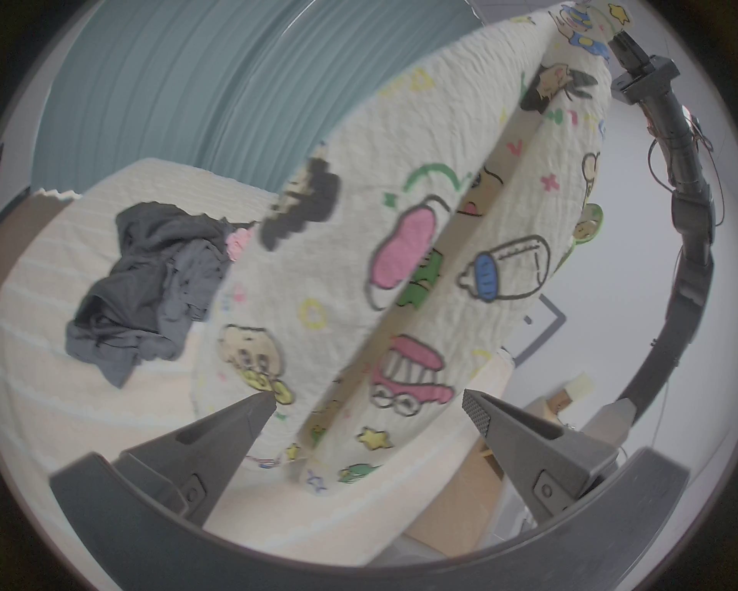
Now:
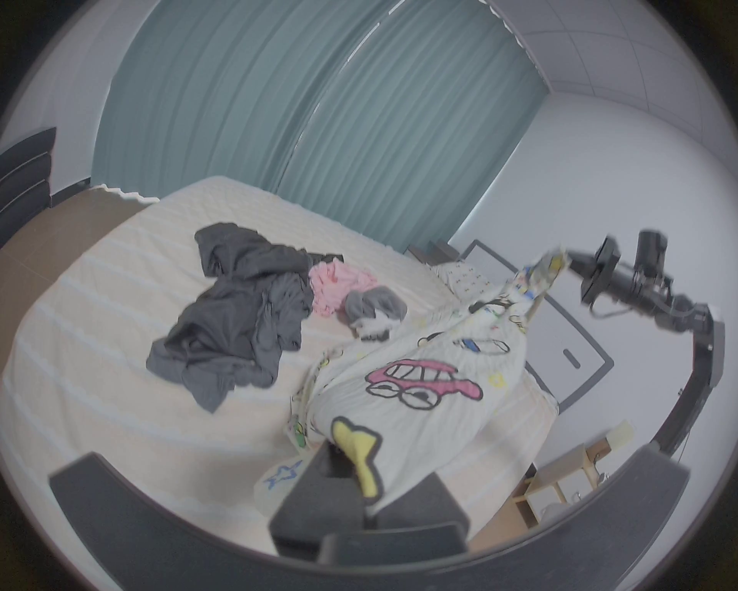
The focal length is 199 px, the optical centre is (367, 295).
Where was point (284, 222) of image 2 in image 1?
[212, 197]
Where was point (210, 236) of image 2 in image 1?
[126, 216]
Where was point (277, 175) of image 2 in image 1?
[210, 152]
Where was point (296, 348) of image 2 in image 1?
[206, 316]
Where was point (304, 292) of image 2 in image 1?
[220, 260]
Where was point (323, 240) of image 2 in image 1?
[254, 211]
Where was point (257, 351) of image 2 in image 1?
[160, 322]
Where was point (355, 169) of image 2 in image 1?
[293, 138]
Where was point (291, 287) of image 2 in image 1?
[200, 254]
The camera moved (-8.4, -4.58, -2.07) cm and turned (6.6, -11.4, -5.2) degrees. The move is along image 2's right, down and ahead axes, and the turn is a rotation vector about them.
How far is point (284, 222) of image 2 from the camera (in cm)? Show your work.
Match in image 1: (212, 197)
Lens distortion: too large to triangulate
Depth by eye ≈ 76.3 cm
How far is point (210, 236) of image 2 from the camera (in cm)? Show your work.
Match in image 1: (126, 216)
Lens distortion: too large to triangulate
Depth by eye ≈ 39.3 cm
